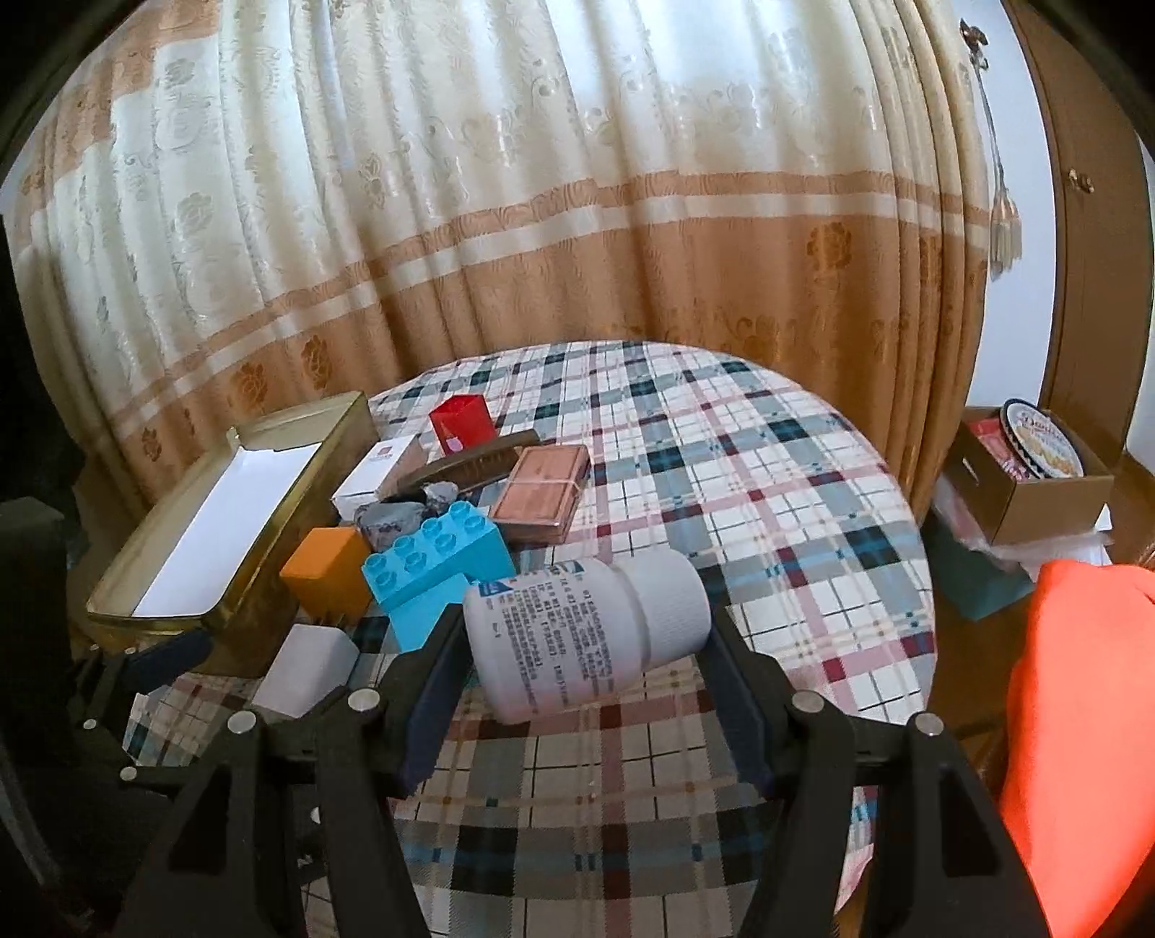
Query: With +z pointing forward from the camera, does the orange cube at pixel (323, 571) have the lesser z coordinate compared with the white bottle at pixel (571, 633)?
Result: No.
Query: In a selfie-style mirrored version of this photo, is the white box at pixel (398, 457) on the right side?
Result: Yes.
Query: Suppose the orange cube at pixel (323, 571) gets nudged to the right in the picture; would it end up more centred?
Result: Yes.
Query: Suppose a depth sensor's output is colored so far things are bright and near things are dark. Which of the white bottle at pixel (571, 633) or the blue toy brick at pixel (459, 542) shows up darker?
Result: The white bottle.
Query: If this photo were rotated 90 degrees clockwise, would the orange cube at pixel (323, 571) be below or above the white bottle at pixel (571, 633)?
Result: Above.
